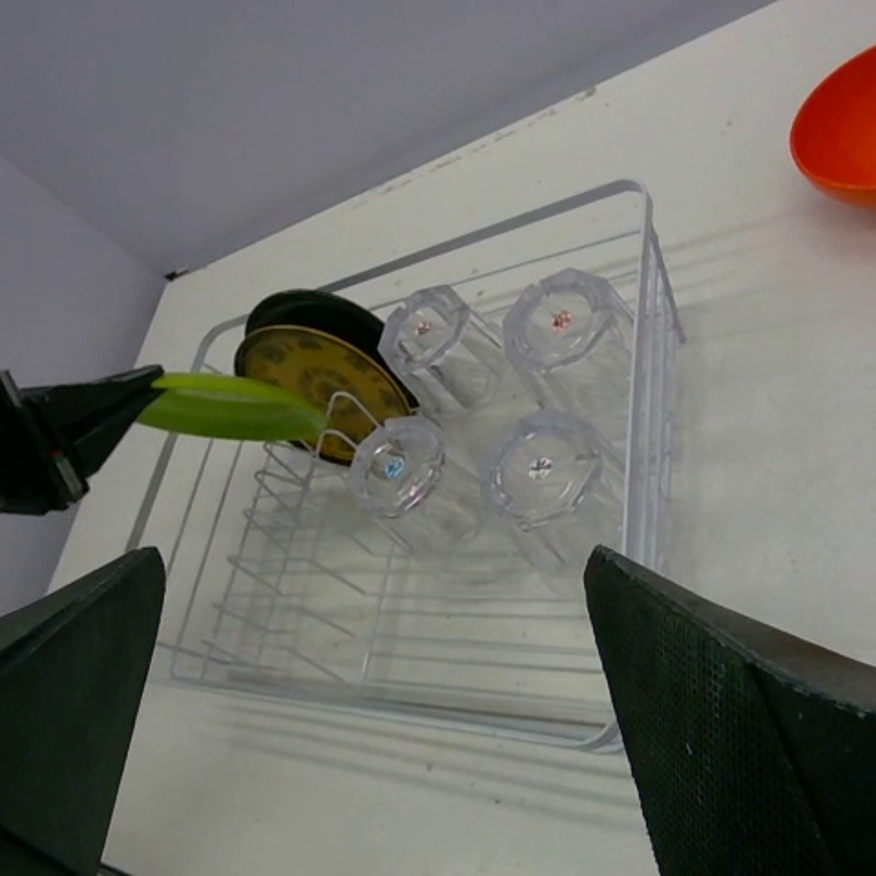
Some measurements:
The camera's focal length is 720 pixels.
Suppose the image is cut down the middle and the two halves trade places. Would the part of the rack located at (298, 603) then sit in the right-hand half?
yes
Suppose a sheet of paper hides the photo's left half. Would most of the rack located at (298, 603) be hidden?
yes
